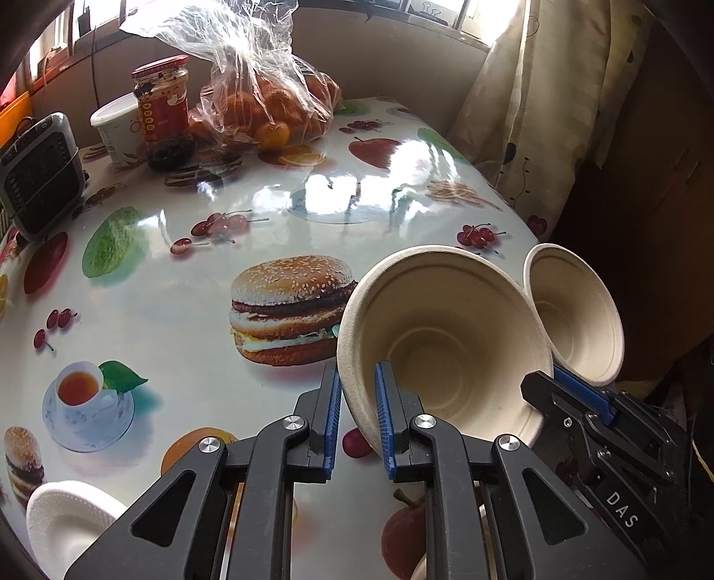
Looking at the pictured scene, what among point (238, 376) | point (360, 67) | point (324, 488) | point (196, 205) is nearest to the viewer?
point (324, 488)

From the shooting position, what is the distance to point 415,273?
15.7 cm

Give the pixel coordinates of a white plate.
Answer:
[67, 522]

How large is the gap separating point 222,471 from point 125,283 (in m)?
0.186

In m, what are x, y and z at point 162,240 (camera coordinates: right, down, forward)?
(-0.164, -0.051, 0.188)

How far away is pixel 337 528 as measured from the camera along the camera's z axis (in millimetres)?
113

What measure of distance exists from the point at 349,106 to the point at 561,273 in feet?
1.376

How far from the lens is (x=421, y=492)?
5.18 inches

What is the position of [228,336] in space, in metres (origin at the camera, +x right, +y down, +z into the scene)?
(-0.081, 0.023, 0.161)

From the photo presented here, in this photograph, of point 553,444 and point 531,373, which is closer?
point 531,373

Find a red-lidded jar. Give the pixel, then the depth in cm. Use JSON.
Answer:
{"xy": [163, 112], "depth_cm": 18.2}

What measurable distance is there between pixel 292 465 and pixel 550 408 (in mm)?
125

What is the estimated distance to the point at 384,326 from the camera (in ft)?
0.505

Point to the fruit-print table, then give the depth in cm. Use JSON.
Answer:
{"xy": [201, 250], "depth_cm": 19.1}

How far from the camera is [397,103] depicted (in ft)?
1.394

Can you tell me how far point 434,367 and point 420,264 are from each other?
67 millimetres

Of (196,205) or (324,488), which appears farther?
(196,205)

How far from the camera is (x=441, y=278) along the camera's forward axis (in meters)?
0.163

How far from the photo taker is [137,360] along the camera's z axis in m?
0.136

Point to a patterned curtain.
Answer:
[536, 89]

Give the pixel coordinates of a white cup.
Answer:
(116, 130)

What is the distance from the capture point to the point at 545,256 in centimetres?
19.4

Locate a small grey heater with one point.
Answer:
(40, 174)
